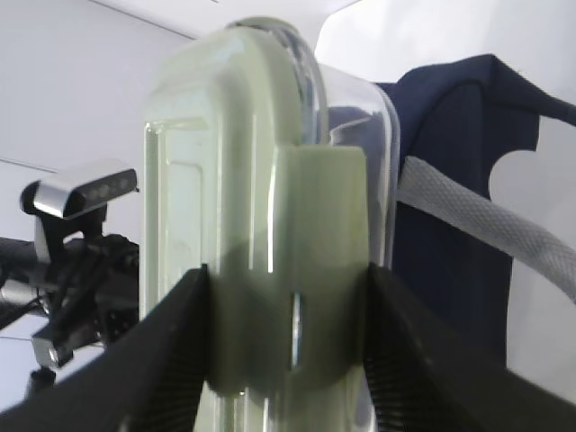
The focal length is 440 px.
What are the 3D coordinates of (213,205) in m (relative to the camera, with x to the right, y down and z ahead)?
(-0.019, 0.001, 0.107)

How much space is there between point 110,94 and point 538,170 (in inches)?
33.86

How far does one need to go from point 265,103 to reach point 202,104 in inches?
0.78

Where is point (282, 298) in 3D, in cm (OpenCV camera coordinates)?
(-0.2, 2.2, 9.6)

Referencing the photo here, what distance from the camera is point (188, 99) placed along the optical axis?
117 millimetres

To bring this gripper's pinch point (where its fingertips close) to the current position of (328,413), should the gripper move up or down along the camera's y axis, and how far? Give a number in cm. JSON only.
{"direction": "down", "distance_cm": 2.2}

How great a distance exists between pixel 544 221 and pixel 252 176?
1.062ft

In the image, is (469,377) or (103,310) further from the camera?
(103,310)

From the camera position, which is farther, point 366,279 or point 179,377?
point 366,279

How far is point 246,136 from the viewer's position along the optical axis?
0.337ft

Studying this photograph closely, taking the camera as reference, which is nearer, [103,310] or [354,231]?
[354,231]

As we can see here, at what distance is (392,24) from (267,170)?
56.9 centimetres

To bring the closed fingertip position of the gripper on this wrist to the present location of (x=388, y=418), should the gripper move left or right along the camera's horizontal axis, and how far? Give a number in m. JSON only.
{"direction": "right", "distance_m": 0.022}

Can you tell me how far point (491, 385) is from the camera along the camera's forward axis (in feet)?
0.22

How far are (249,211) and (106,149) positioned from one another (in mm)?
948

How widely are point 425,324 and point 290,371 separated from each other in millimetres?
31

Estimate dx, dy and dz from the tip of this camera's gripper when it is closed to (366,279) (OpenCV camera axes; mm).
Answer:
(20, -6, -12)

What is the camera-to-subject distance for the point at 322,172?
0.10 metres

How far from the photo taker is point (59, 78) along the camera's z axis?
916 millimetres

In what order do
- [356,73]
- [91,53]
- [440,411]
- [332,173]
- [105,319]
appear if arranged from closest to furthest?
[440,411]
[332,173]
[105,319]
[356,73]
[91,53]

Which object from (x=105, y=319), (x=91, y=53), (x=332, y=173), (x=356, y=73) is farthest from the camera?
(x=91, y=53)

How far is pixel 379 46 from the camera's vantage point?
0.62 metres

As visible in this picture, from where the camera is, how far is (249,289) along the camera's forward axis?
10.0 centimetres

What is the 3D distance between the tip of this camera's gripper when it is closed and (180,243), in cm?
3.4

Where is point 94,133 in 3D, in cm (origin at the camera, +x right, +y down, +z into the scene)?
(-41.7, -14.1, 94.9)

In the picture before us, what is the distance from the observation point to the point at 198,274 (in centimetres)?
10.7

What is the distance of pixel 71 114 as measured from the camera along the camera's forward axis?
93.0cm
